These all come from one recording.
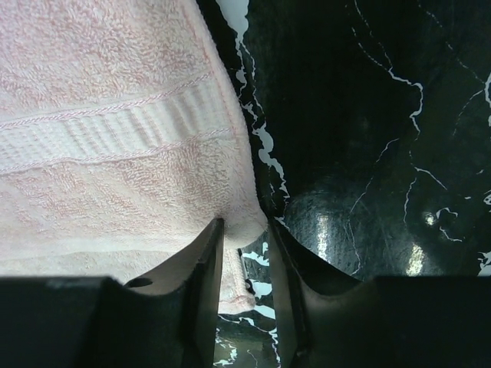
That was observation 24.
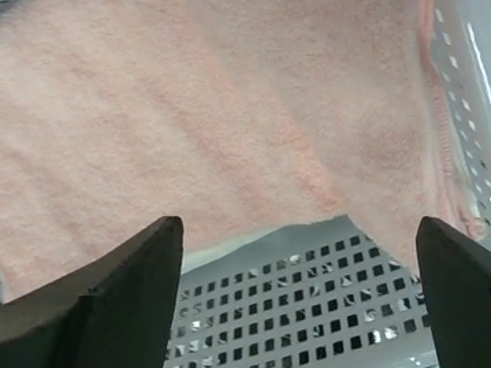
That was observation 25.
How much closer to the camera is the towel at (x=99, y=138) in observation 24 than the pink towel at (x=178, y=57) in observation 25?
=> 141 mm
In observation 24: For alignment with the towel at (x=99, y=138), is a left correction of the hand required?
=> yes
